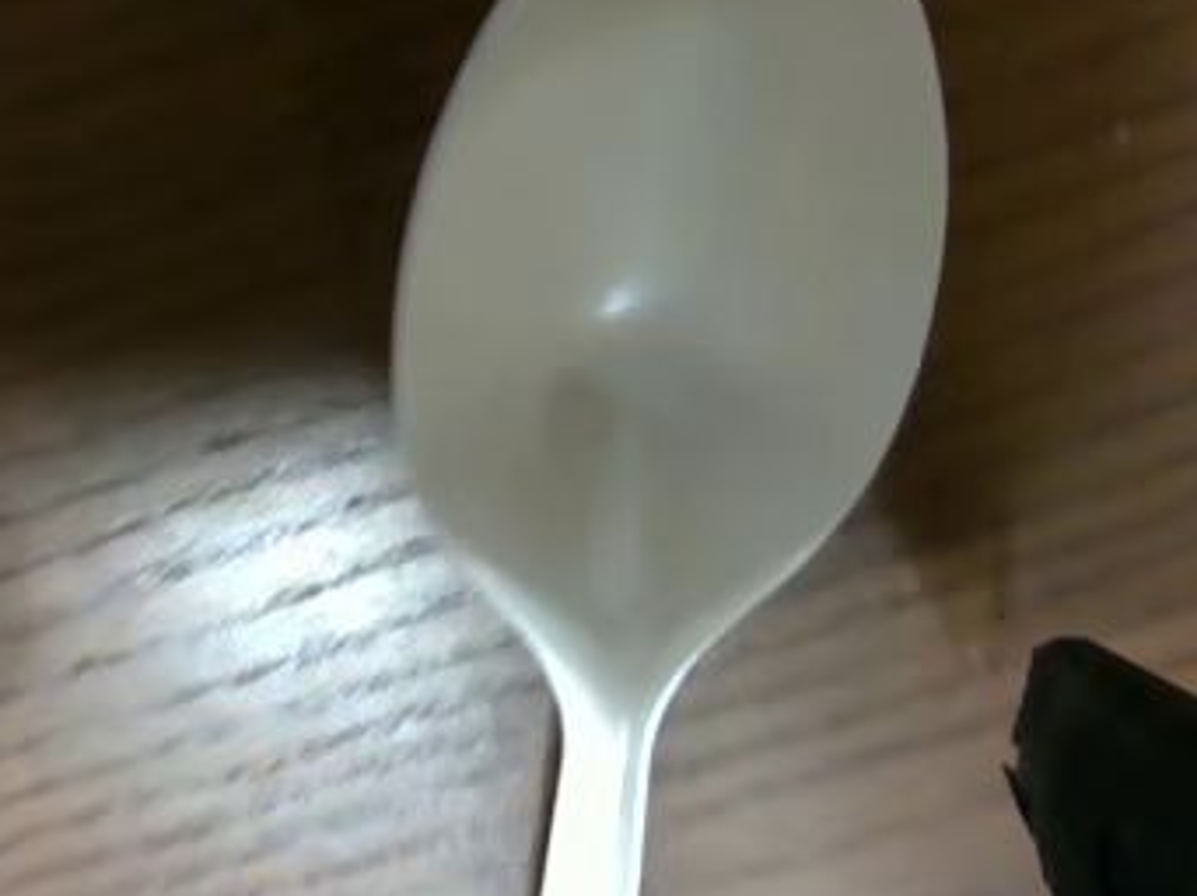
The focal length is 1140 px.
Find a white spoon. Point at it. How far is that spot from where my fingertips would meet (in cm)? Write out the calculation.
Where the fingertips would meet: pixel (459, 737), depth ≈ 9.5 cm
White spoon: pixel (677, 218), depth ≈ 8.5 cm
Ahead = object depth - fingertip depth = 8.5 - 9.5 = -1.0 cm
Right of the fingertips ≈ 1.6 cm
Down from the fingertips ≈ -4.2 cm
Straight-line distance = √(ahead² + right² + down²) = √((-1.0)² + 1.6² + (-4.2)²) = 4.6 cm
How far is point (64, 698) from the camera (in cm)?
10.0
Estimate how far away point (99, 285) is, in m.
0.087
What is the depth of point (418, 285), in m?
0.085
